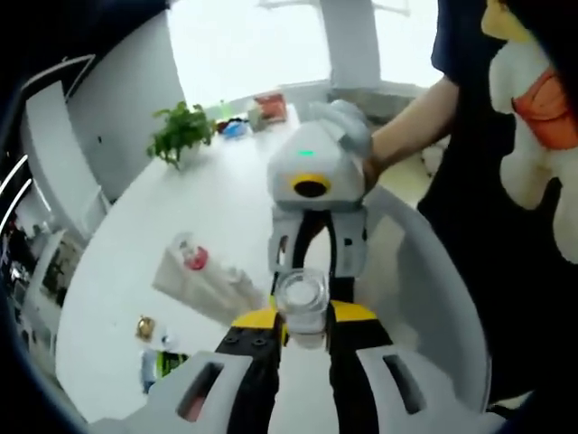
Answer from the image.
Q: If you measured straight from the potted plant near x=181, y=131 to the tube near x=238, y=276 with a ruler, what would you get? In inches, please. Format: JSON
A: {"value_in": 31.1}
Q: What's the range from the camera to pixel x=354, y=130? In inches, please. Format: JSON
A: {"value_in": 4.7}
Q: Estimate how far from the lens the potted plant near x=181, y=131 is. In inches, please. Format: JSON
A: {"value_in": 28.3}
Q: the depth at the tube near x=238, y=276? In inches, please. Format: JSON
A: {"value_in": 10.9}
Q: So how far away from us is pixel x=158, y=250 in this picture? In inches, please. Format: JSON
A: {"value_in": 18.4}
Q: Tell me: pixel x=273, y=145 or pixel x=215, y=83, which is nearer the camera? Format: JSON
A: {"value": "pixel x=273, y=145"}
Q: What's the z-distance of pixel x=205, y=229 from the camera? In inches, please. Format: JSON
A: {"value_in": 20.0}
